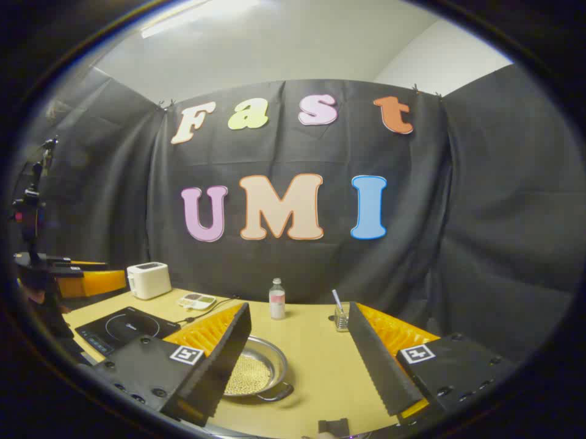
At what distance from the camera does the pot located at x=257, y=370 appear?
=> Roughly 14.3 inches
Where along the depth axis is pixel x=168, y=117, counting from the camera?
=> Roughly 37.8 inches
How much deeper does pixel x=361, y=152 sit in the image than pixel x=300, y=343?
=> Roughly 12.0 inches
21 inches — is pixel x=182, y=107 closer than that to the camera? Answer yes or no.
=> No
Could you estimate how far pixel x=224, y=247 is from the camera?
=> Roughly 35.3 inches
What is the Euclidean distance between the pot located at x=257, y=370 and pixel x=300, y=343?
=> Roughly 7.8 inches
